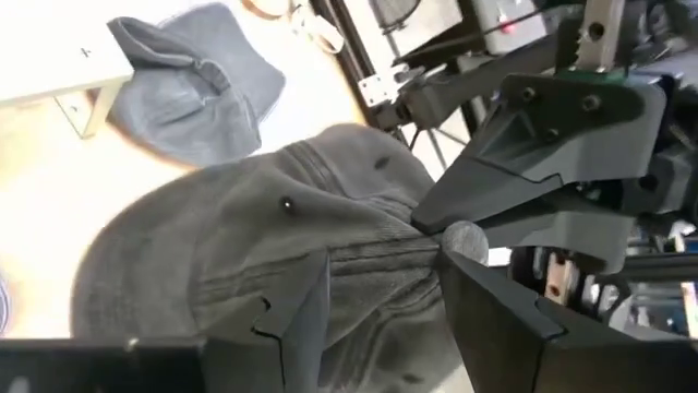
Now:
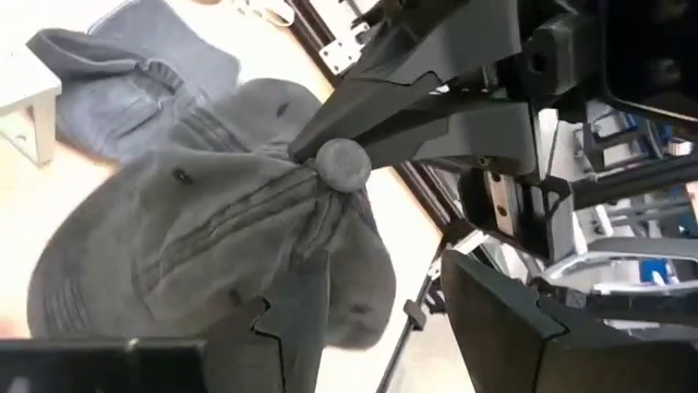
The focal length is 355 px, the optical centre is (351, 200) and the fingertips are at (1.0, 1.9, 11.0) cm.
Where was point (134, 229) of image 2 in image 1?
[206, 237]
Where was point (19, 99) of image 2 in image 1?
[93, 81]
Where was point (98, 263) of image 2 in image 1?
[158, 257]
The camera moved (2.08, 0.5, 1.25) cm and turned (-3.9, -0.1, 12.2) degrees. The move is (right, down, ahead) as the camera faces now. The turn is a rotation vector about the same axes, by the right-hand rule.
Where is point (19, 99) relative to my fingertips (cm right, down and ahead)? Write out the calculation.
In image 1: (93, 81)
Lens distortion: small
Corrected for the turn = (93, 81) rotated by (3.9, 0.1, -12.2) degrees = (67, 113)
Disparity in x = 67 − 19 = 48 px
Pixels from centre = 67 − 351 = -284 px
Depth = (focal length × move right − pixels from centre × move ahead) ÷ disparity = (355 × 2.08 − (-284) × 1.25) ÷ 48 = (738.4 − (-355)) ÷ 48 = 1093.4 ÷ 48 = 22.8 cm
Right of the camera ≈ -21.7 cm
Down from the camera ≈ -6.5 cm
From the fingertips = (right, down, depth) − fingertips = (-21.7, -6.5, 22.8) − (1.0, 1.9, 11.0) = (-22.7, -8.4, 11.8) cm
Between the fingers? no
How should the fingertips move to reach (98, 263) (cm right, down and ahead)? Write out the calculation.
In image 1: (158, 257)
Lens distortion: small
Corrected for the turn = (158, 257) rotated by (3.9, 0.1, -12.2) degrees = (175, 271)
Disparity in x = 175 − 98 = 77 px
Pixels from centre = 175 − 351 = -176 px
Depth = (focal length × move right − pixels from centre × move ahead) ÷ disparity = (355 × 2.08 − (-176) × 1.25) ÷ 77 = (738.4 − (-220)) ÷ 77 = 958.4 ÷ 77 = 12.4 cm
Right of the camera ≈ -9.0 cm
Down from the camera ≈ 2.2 cm
From the fingertips = (right, down, depth) − fingertips = (-9.0, 2.2, 12.4) − (1.0, 1.9, 11.0) = (-10.0, 0.3, 1.4) cm
Between the fingers? no
